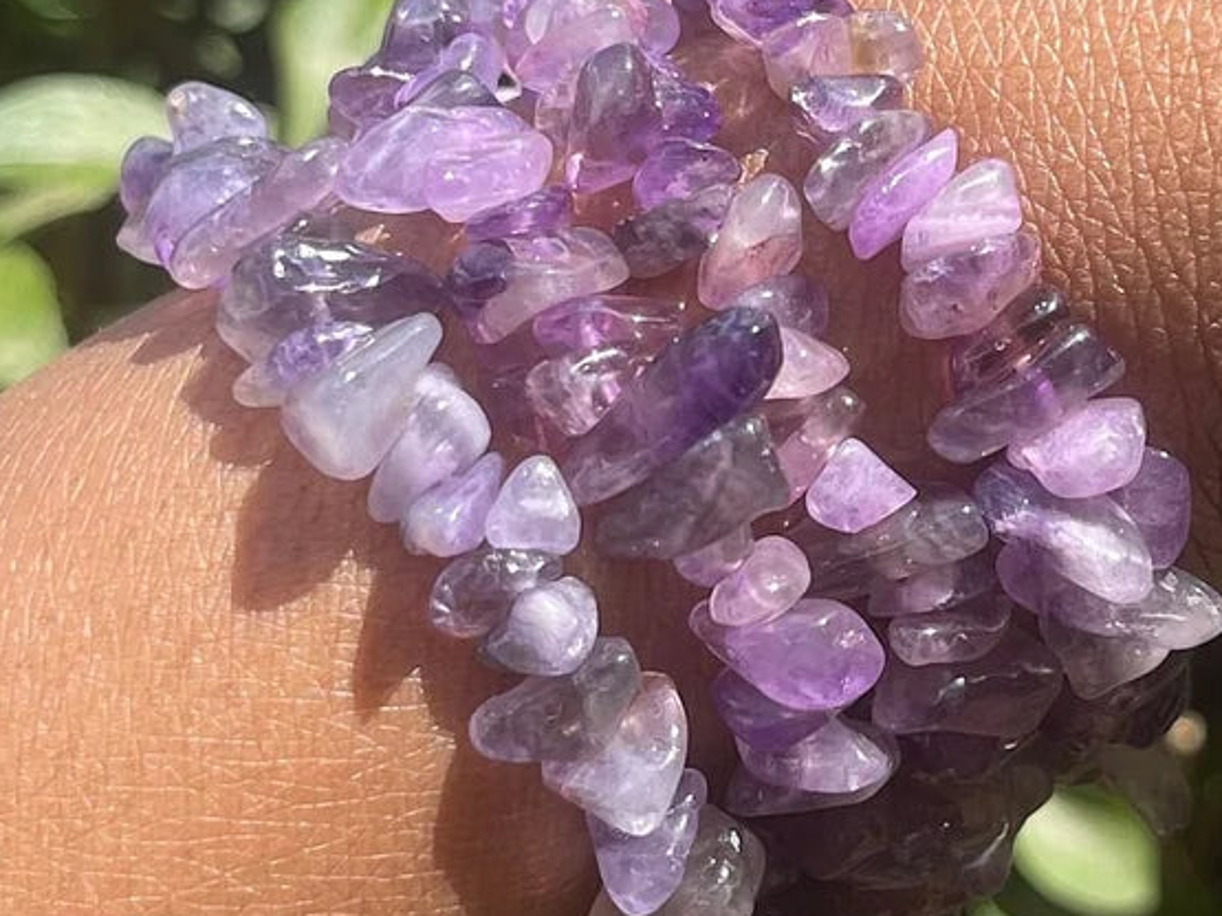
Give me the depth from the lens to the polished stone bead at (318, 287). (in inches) 8.3 in
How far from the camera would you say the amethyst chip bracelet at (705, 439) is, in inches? 8.1 in
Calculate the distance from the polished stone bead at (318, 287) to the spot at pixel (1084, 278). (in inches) 2.0 in
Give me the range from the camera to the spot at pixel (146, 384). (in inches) 8.8 in
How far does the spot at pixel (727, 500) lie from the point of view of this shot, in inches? 8.0 in
